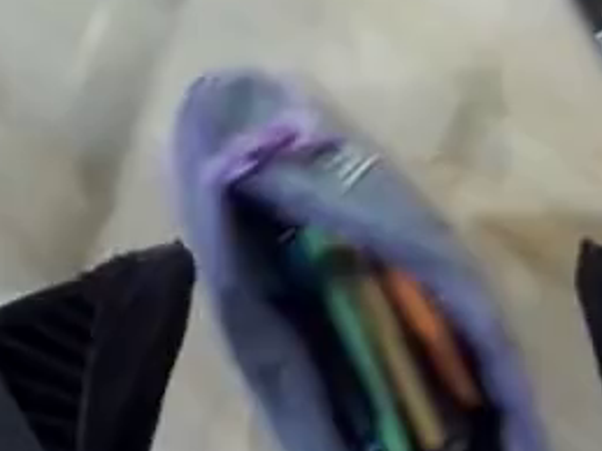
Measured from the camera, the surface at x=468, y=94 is 379 mm away.
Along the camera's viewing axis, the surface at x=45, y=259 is 412 mm out.
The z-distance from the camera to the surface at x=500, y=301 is 375 mm.
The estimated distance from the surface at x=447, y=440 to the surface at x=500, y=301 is 66 mm.
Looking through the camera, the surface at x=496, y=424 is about 348 mm away.
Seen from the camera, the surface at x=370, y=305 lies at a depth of 354 mm.
